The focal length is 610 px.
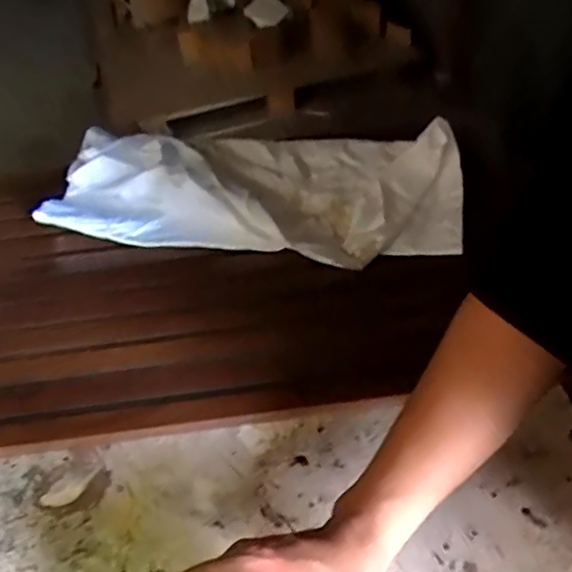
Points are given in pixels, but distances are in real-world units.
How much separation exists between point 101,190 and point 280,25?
2244 millimetres

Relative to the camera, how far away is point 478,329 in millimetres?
379

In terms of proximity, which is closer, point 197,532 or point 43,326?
point 197,532

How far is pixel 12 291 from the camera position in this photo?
598 millimetres

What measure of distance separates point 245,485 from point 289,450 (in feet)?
0.143

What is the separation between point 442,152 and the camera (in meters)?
0.660

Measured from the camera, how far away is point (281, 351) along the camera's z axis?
531 millimetres

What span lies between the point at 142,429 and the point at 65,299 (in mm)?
170

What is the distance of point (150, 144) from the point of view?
68.6cm

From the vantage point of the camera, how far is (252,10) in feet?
8.821

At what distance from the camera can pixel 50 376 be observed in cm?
52.6

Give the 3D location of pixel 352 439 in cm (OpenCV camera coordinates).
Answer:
(5.3, 12.2, 48.2)

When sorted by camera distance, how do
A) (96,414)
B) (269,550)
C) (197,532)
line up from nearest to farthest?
(269,550) → (197,532) → (96,414)

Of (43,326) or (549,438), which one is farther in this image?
(43,326)

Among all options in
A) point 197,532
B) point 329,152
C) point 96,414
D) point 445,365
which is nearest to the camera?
point 445,365

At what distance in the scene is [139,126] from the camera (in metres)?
2.366

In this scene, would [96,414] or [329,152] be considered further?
[329,152]

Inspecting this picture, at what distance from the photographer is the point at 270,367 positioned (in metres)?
0.520

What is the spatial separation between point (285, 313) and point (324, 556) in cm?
25.4

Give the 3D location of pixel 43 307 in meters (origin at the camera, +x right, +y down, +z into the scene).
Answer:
(-0.231, 0.021, 0.582)

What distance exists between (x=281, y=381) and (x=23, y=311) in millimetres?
261

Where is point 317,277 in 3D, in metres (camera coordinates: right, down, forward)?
(0.030, -0.008, 0.589)

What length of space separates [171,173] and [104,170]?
0.084 m
